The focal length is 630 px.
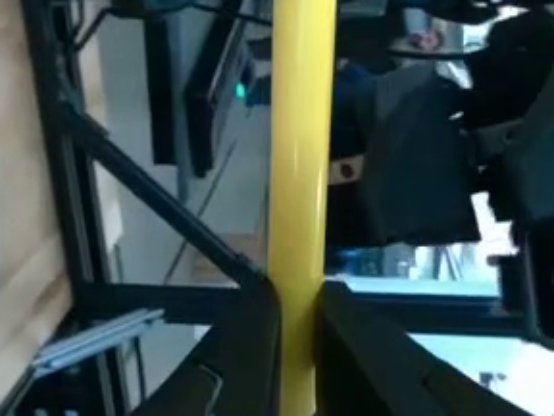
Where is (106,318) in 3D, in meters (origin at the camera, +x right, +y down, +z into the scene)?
(-0.197, 0.127, 0.710)

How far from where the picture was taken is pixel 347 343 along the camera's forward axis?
0.08 metres

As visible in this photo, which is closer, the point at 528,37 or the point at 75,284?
the point at 528,37

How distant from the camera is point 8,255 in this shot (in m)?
0.56

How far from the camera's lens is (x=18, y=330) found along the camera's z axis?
1.915ft

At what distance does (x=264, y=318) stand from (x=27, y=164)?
0.56 m

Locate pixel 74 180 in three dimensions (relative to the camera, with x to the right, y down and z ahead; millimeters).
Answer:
(-221, -30, 664)

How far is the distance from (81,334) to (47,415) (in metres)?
0.17

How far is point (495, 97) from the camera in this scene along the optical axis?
207 millimetres

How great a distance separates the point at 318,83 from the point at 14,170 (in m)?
0.54

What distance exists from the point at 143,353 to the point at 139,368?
0.092 feet

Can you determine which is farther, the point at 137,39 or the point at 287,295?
the point at 137,39

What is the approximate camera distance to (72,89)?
2.052 feet

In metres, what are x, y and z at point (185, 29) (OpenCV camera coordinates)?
(-0.141, -0.273, 0.944)

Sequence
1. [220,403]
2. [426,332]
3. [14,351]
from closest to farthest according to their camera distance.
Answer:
[220,403] → [14,351] → [426,332]

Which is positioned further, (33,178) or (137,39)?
(137,39)

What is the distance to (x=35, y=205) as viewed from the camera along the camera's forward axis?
61.4cm

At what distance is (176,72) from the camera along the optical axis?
3.043ft

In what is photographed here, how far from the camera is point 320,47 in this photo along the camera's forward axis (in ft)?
0.31

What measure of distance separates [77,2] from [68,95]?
0.10 metres

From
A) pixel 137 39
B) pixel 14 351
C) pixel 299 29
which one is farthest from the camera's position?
pixel 137 39

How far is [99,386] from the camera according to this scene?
750mm

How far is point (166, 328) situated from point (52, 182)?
0.727 feet
